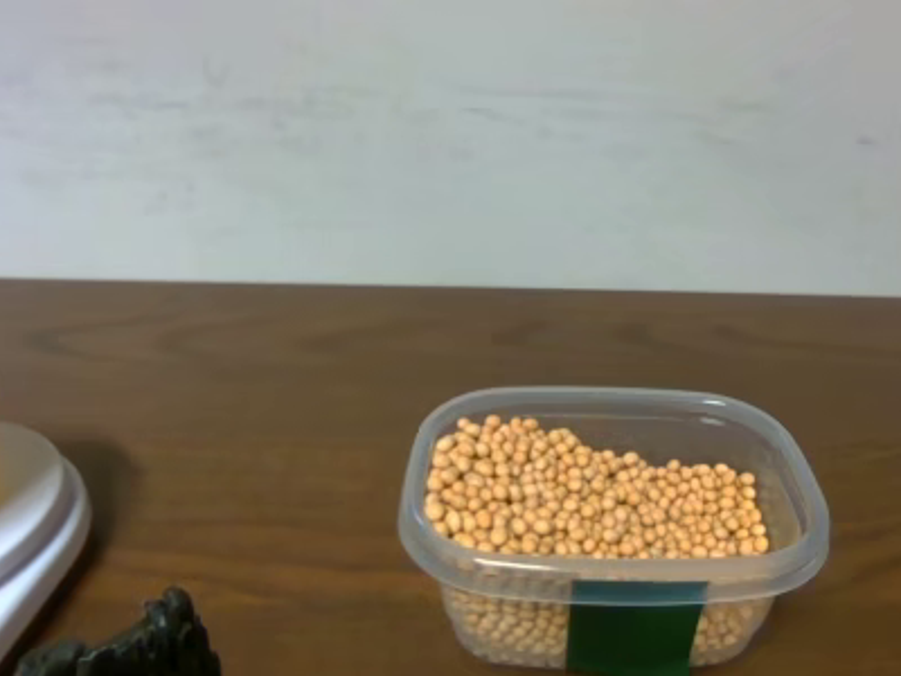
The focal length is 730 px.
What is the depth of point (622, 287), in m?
0.63
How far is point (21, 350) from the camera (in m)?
0.49
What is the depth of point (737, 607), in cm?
26.3
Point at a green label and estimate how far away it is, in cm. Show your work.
Location: (631, 641)
Edge pixels: (571, 624), (692, 636)
Size in the image = √((692 − 571)² + (636 − 624)²) = 122 px
Physical size ≈ 4.5 cm
Depth = focal length × physical size / size in the image = 730 × 4.5 / 122 = 26.9 cm
